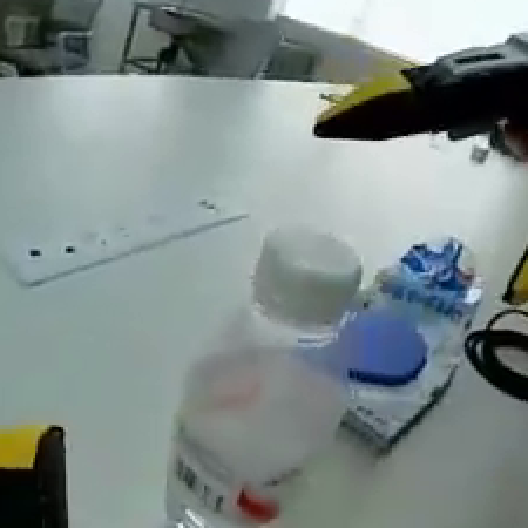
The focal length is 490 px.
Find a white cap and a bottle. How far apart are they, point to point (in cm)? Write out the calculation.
White cap: at (308, 275), depth: about 13.9 cm
Bottle: at (266, 393), depth: about 14.8 cm
Offset across the image: about 4.2 cm
Depth offset = 14.8 - 13.9 = 0.9 cm
Straight-line distance = sqrt(offset across the image^2 + depth offset^2) = sqrt(4.2^2 + 0.9^2) = 4.3 cm
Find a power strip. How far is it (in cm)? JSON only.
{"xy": [38, 259], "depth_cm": 36.6}
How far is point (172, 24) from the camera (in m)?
2.83
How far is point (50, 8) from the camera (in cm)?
263.3
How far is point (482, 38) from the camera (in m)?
2.40
